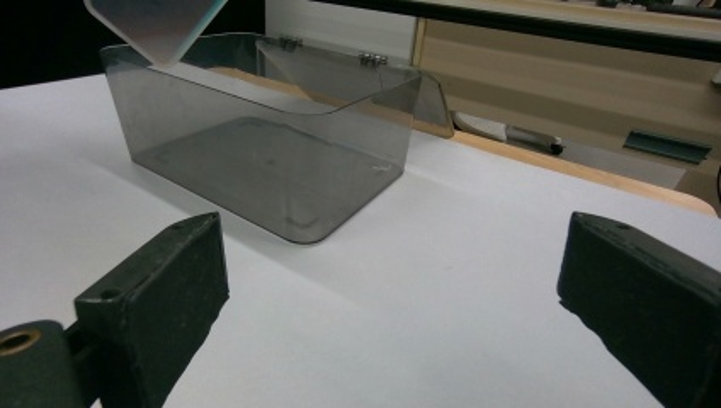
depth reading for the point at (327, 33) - 1578 millimeters
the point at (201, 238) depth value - 79 millimeters
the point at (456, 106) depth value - 1484 millimeters
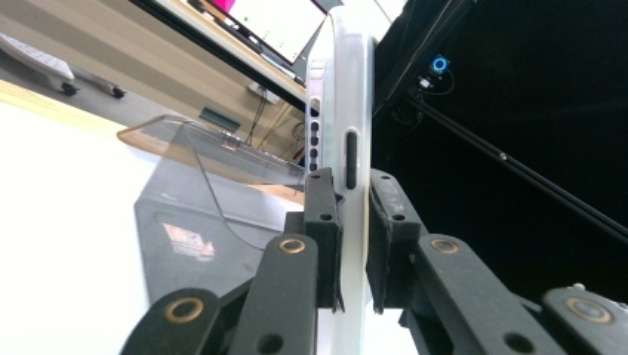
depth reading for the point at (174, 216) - 246 millimeters
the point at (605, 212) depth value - 982 millimeters
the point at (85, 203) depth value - 273 millimeters
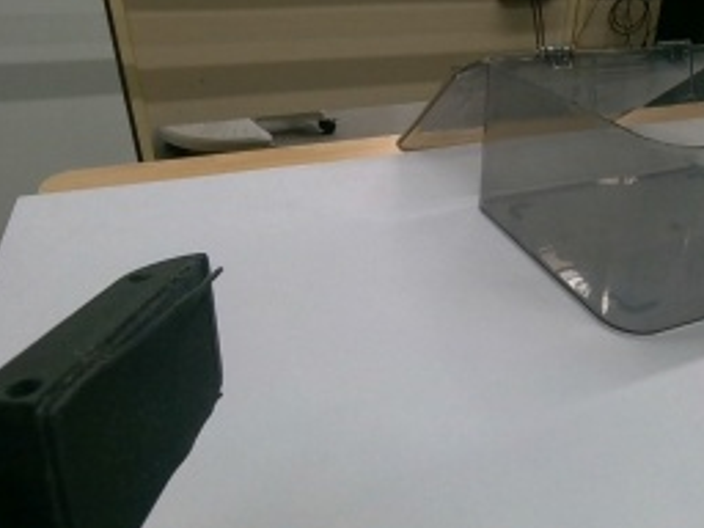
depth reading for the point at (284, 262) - 344 millimeters
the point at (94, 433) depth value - 67 millimeters
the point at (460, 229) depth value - 372 millimeters
